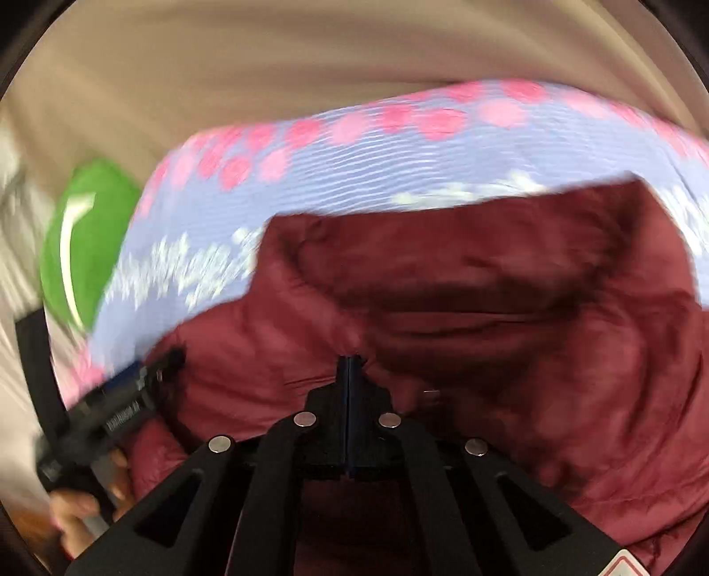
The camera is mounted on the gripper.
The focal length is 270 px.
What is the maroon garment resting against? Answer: Light blue fabric with pink dots
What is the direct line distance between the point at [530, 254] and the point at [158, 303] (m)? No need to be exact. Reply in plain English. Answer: Somewhere around 0.33 m.
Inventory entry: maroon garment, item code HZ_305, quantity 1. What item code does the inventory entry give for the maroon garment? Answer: The item code given is HZ_305.
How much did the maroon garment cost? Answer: Can't tell from the photo
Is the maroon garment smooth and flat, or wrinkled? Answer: The maroon garment is wrinkled.
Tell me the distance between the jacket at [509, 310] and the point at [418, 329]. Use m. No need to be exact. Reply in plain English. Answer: Looks like 0.04 m.
